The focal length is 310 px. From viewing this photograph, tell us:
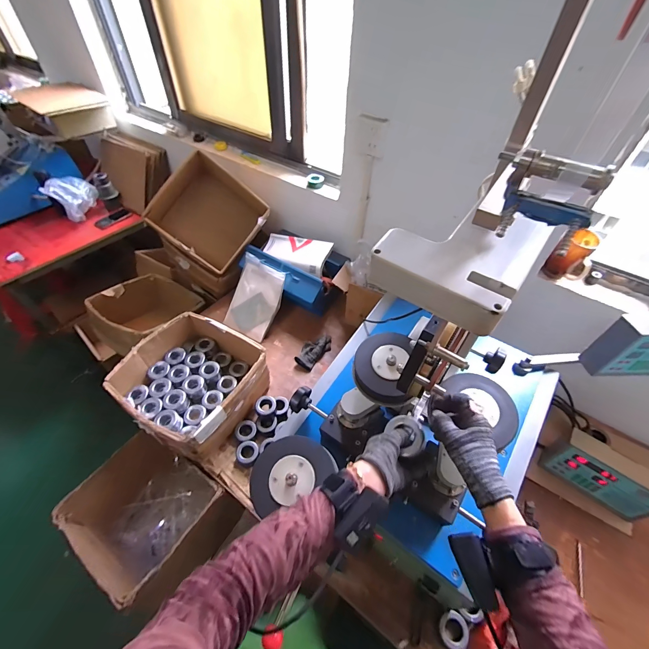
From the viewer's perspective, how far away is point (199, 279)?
50.41 inches

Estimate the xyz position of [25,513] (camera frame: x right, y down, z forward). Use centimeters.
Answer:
(-144.9, 91.6, 151.6)

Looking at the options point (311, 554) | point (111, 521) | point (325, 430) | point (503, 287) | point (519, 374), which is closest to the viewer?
point (503, 287)

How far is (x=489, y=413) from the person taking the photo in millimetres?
514

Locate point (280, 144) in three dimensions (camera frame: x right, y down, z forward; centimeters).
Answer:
(-17.1, -70.1, 121.9)

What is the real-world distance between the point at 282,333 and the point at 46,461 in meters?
1.472

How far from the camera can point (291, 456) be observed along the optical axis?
0.495m

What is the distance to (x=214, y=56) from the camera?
1.229m

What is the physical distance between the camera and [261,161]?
1276 mm

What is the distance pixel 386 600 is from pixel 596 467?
1.987 feet

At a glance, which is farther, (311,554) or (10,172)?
(10,172)

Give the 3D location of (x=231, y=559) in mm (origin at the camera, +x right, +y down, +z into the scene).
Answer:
(-100, 255, 338)

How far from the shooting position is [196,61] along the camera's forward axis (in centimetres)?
125.5

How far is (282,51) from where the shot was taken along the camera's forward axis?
3.312ft

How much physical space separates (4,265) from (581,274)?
205.7 centimetres

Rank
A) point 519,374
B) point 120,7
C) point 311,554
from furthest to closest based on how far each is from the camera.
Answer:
point 120,7 > point 519,374 > point 311,554

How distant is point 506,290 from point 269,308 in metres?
0.952

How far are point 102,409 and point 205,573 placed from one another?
5.586ft

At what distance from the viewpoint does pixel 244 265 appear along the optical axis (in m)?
1.198

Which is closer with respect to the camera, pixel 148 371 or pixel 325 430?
pixel 325 430

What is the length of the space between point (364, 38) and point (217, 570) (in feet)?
3.507

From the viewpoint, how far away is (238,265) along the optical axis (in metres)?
1.196
